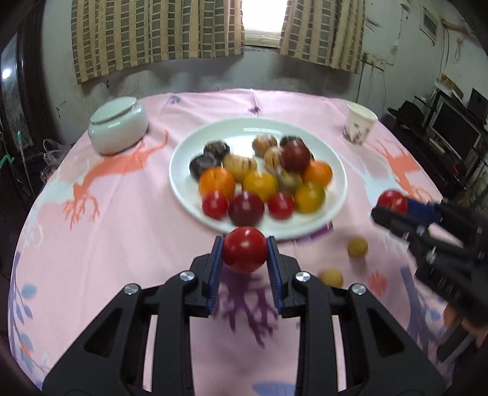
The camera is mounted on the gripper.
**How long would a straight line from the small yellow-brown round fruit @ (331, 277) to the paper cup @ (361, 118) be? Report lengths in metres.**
A straight line from the small yellow-brown round fruit @ (331, 277) to the paper cup @ (361, 118) would be 0.305 metres long.

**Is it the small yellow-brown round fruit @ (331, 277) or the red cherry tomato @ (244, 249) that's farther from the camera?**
For the small yellow-brown round fruit @ (331, 277) versus the red cherry tomato @ (244, 249), the deeper object is the small yellow-brown round fruit.

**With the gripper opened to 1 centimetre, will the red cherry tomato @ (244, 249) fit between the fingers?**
no

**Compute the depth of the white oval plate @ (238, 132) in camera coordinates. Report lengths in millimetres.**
The depth of the white oval plate @ (238, 132) is 332 millimetres.

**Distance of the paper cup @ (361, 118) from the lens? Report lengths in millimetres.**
The paper cup @ (361, 118) lies at roughly 296 millimetres from the camera.

